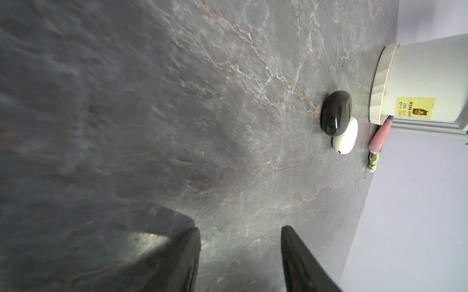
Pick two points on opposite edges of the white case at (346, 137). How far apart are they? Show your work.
True span ~ 4.4 cm
Edges: (336, 151), (357, 125)
Span in pixels = sqrt((357 - 336)**2 + (151 - 125)**2) = 33 px
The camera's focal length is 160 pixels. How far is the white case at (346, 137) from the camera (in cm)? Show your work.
Depth = focal length * true span / span in pixels = 160 * 4.4 / 33 = 21.3 cm
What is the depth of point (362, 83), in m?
0.28
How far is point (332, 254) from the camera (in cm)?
40.2
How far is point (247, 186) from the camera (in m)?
0.12
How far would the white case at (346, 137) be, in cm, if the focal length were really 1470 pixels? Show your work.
Depth = focal length * true span / span in pixels = 1470 * 4.4 / 33 = 196.0 cm
